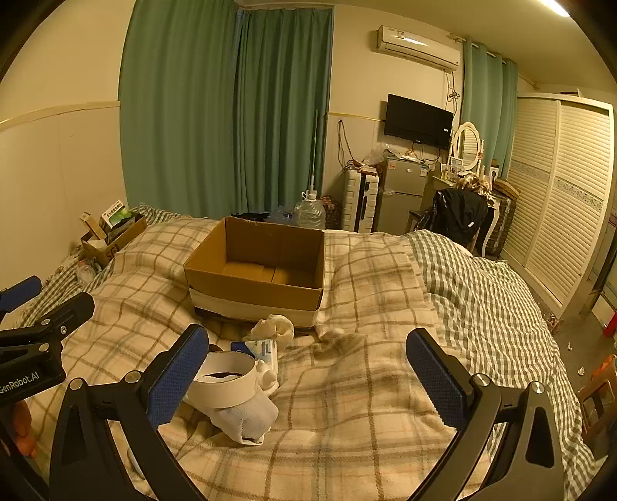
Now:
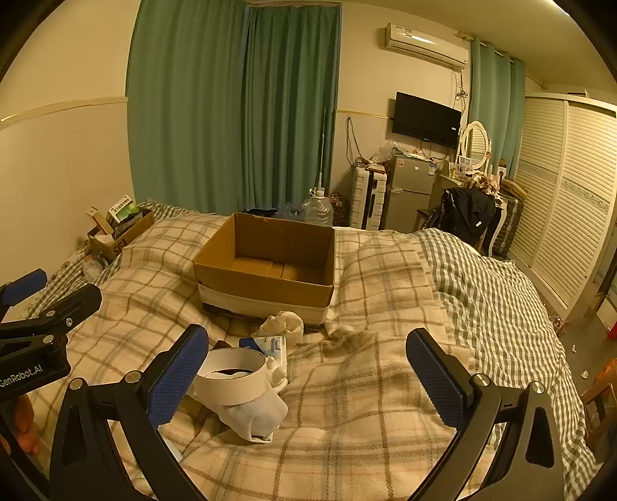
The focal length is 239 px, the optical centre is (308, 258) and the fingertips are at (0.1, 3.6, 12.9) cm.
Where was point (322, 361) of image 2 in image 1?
[312, 364]
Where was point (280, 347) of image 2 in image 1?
[270, 350]
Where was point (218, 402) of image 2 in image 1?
[209, 405]
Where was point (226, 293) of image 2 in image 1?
[217, 298]
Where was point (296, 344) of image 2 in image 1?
[287, 347]
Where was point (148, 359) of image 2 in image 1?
[141, 363]
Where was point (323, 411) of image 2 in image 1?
[314, 413]
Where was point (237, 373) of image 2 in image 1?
[227, 376]
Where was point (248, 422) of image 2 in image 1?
[239, 425]
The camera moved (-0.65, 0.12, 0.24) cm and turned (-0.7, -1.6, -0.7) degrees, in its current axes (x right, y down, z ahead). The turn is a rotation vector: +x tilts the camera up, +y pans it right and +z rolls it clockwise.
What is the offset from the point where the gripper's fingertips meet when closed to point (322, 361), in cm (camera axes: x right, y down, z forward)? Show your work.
Same point in image 1: (312, 364)
Lens distortion: small
Without the rotation = (312, 364) rotated by (0.7, 1.6, 0.7) degrees = (317, 361)
Shift in x = 317 − 322 = -5 px, too small to triangulate
Depth ≈ 31.4 cm
Right of the camera ≈ 2.0 cm
Down from the camera ≈ 14.5 cm
Offset = (right, down, depth) − fingertips = (2.0, 14.5, 31.4) − (0.1, 3.6, 12.9) = (1.9, 10.9, 18.5) cm
If I closed now, would that point be between the fingertips? no
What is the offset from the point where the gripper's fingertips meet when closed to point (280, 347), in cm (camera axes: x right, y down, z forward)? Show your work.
Same point in image 1: (270, 350)
Lens distortion: small
Without the rotation = (270, 350) rotated by (0.7, 1.6, 0.7) degrees = (276, 346)
Shift in x = 276 − 280 = -4 px, too small to triangulate
Depth ≈ 32.1 cm
Right of the camera ≈ -4.0 cm
Down from the camera ≈ 12.6 cm
Offset = (right, down, depth) − fingertips = (-4.0, 12.6, 32.1) − (0.1, 3.6, 12.9) = (-4.1, 9.0, 19.2) cm
If I closed now, would that point be between the fingertips? no
